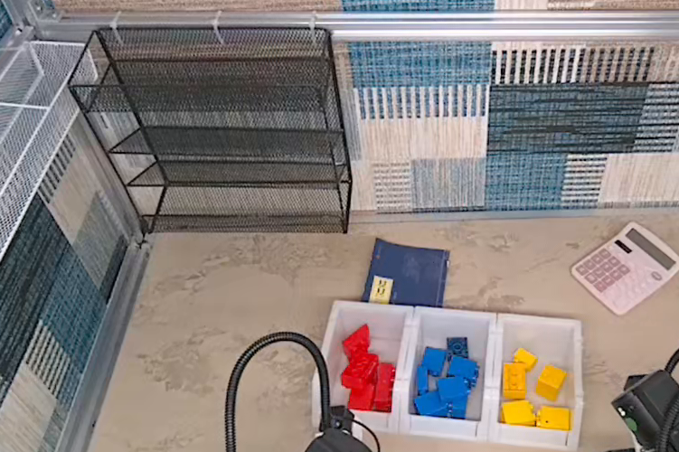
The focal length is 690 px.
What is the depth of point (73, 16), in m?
0.94
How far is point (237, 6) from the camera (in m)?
0.95
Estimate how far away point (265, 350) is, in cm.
68.2
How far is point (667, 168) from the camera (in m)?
1.21
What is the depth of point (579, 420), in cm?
90.3
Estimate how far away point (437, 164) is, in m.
1.18
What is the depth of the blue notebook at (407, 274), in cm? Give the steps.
Real size: about 13.0 cm
Endpoints: (368, 267), (446, 282)
Apparent size = sqrt((446 - 368)^2 + (282 - 267)^2) = 79 px
Distance from the camera = focal length * real size / apparent size = 690 * 13.0 / 79 = 113.5 cm
